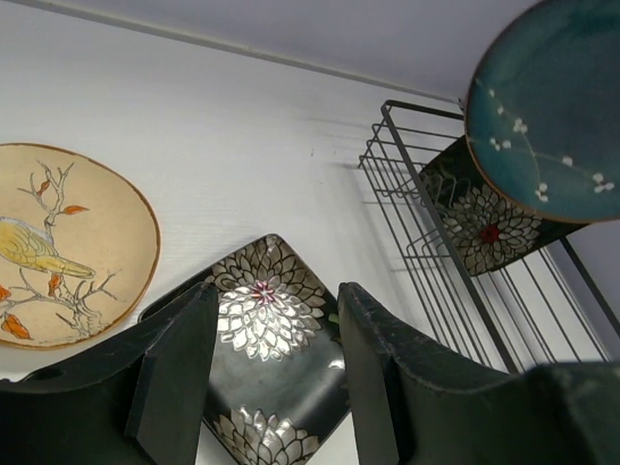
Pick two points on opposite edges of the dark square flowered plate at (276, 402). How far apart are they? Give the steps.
Real span: about 19.5 cm
Edges: (209, 266), (323, 442)
Apparent span = sqrt((323 - 209)^2 + (442 - 266)^2) = 210 px
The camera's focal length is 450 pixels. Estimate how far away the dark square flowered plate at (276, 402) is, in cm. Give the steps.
Depth = focal length * real span / apparent span = 450 * 19.5 / 210 = 41.8 cm
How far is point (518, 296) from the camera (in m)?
0.696
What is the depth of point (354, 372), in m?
0.112
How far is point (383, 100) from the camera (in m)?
0.818
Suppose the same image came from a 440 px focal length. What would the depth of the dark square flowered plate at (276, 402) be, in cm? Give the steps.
Depth = focal length * real span / apparent span = 440 * 19.5 / 210 = 40.9 cm
